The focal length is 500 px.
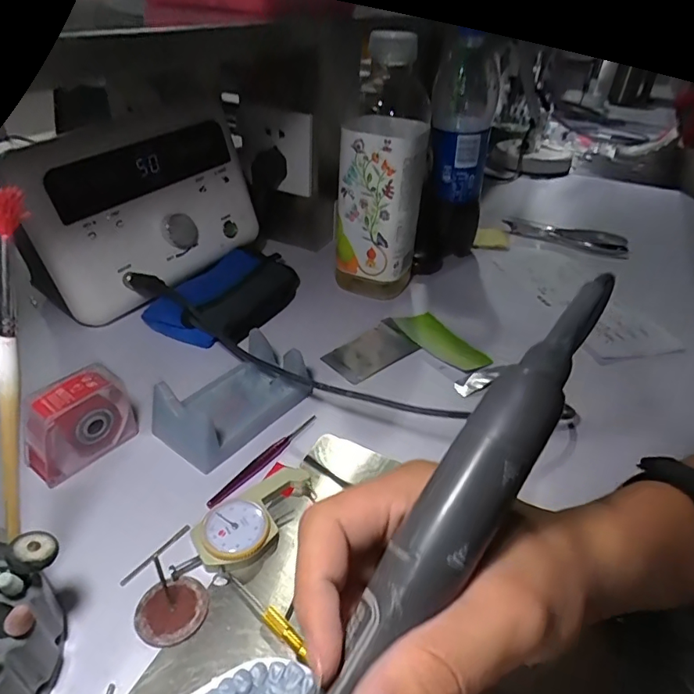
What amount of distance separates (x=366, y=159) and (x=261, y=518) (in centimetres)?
31.9

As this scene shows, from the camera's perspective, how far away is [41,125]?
881 mm

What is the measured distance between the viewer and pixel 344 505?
6.96 inches

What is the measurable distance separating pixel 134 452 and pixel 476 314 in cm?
35.3

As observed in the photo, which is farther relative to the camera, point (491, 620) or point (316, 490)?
point (316, 490)

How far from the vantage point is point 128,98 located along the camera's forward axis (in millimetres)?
611

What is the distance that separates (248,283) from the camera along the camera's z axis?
46.8 cm

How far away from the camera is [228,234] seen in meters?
0.528

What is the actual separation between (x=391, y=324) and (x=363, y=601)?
0.332 meters

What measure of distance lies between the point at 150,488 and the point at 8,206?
19.8 centimetres

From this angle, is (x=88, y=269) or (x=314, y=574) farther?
(x=88, y=269)

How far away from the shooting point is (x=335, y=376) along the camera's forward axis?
416mm

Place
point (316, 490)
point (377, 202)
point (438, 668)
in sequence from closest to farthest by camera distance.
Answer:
1. point (438, 668)
2. point (316, 490)
3. point (377, 202)

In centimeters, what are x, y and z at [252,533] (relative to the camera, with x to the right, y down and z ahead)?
(-5.3, 10.4, 27.9)

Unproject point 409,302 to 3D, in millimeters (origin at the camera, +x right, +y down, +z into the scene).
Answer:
(64, -46, 516)

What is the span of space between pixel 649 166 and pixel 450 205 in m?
1.205

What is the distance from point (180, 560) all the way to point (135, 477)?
72mm

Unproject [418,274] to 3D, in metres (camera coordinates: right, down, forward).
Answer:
(0.083, -0.084, 0.579)

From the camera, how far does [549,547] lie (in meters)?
0.177

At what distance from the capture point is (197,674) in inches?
9.02

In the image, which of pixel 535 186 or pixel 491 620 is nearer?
pixel 491 620

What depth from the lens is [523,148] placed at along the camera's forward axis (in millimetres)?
1199

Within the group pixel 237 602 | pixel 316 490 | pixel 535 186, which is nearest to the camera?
pixel 237 602
